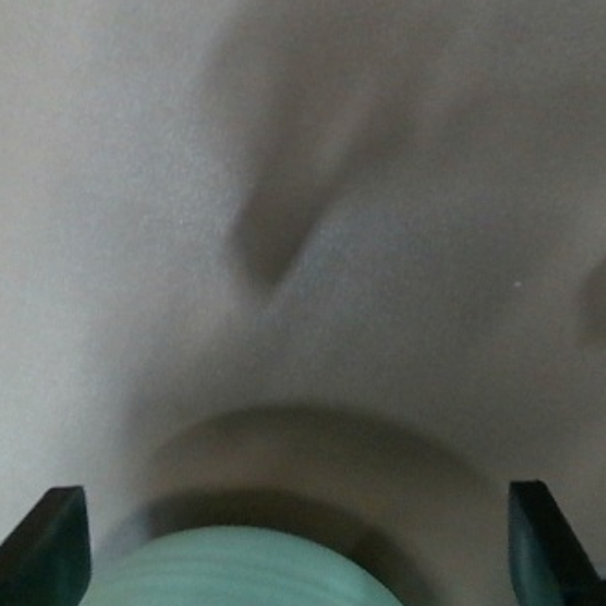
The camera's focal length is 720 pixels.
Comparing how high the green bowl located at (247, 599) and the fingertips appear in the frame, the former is lower.
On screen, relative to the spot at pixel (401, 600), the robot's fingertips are higher.
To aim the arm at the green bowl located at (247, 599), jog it 1 centimeter to the left and 4 centimeters down.
